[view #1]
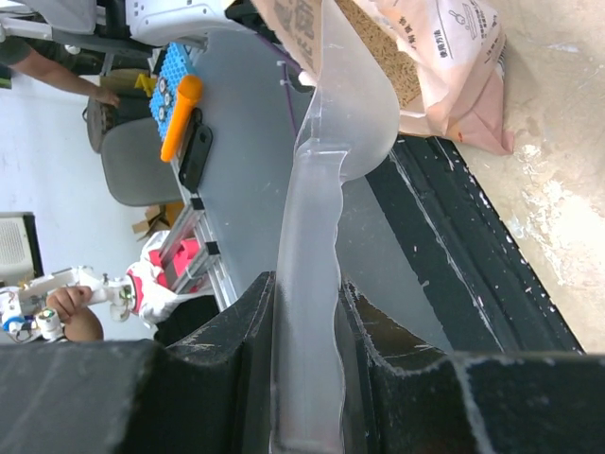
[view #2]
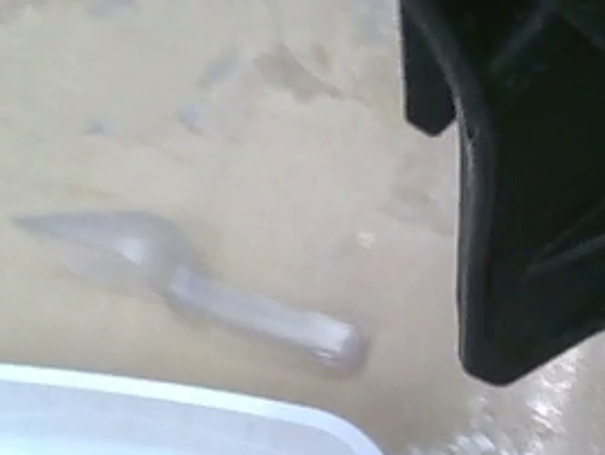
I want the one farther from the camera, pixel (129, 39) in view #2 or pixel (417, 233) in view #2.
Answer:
pixel (129, 39) in view #2
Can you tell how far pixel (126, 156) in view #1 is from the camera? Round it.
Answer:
1.36 metres
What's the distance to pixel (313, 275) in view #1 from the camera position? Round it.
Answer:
0.13 metres
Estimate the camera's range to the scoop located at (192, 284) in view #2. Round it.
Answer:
0.51 metres
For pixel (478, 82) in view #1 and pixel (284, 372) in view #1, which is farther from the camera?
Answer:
pixel (478, 82) in view #1
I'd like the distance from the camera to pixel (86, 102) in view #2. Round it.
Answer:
0.66 metres
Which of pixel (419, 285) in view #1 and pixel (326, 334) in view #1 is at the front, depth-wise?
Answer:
pixel (326, 334) in view #1
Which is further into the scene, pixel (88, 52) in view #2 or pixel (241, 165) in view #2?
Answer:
pixel (88, 52) in view #2
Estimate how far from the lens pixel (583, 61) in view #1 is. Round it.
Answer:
0.30 metres
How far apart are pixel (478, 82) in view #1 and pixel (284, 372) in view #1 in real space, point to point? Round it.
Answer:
0.28 metres
